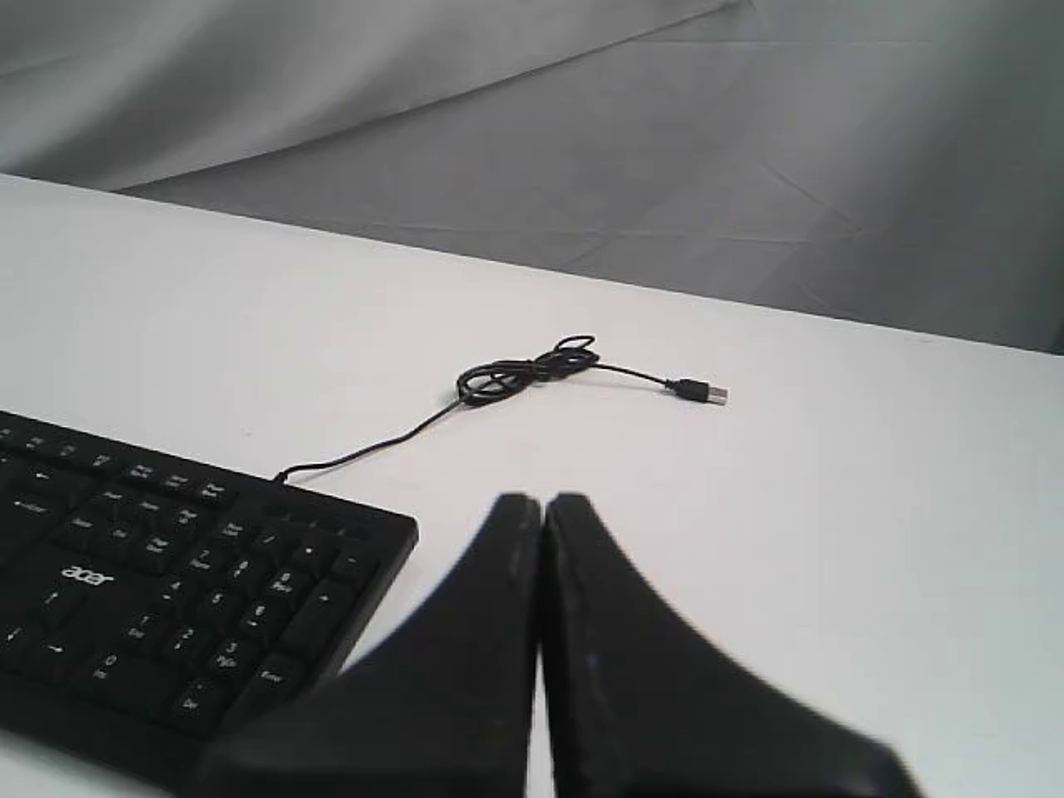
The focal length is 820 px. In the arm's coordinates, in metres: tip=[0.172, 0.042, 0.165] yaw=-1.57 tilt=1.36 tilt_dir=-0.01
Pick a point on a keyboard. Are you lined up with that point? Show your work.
Keyboard: pixel (160, 591)
Going straight down, the gripper lands: below the image
Gap right in the image ≈ -0.135 m
Gap up in the image ≈ 0.149 m
Image right, in the arm's axes = (cos(yaw), sin(yaw)) = (cos(-1.57), sin(-1.57)) = (0.001, -1.000)
Image up, in the arm's axes = (-sin(yaw), cos(yaw)) = (1.000, 0.001)
Move = gap right × image right + gap up × image up = -0.135 × (0.001, -1.000) + 0.149 × (1.000, 0.001) = (0.149, 0.135) m
Target = tip + move = (0.172, 0.042) + (0.149, 0.135) = (0.321, 0.177) m
Distance to move = √(0.149² + 0.135²) = 0.201 m
Lined up (within 0.02 m)? 0.201 ≥ 0.02, so no
